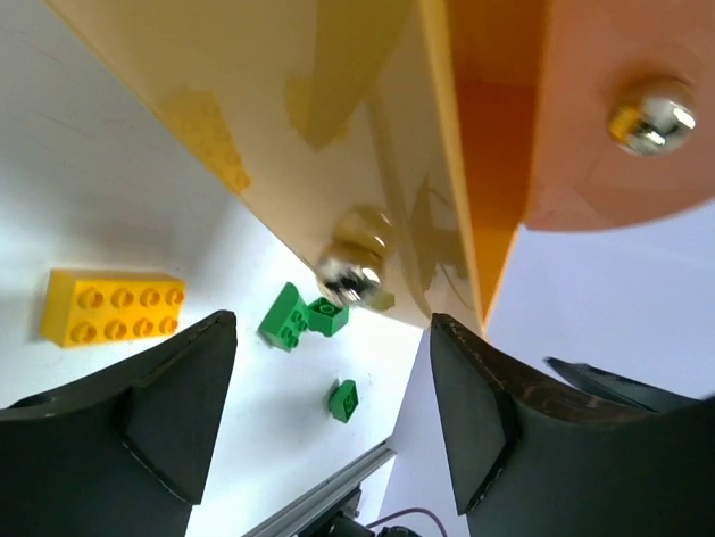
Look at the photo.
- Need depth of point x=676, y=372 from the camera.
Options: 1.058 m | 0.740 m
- 0.740 m
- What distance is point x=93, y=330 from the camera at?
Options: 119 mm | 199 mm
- 199 mm
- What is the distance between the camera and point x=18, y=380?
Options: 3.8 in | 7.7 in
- 7.7 in
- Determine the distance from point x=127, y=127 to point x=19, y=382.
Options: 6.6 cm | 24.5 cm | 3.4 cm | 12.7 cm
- 12.7 cm
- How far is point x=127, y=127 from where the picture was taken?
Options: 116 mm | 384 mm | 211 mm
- 211 mm
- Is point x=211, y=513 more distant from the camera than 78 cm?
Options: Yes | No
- No
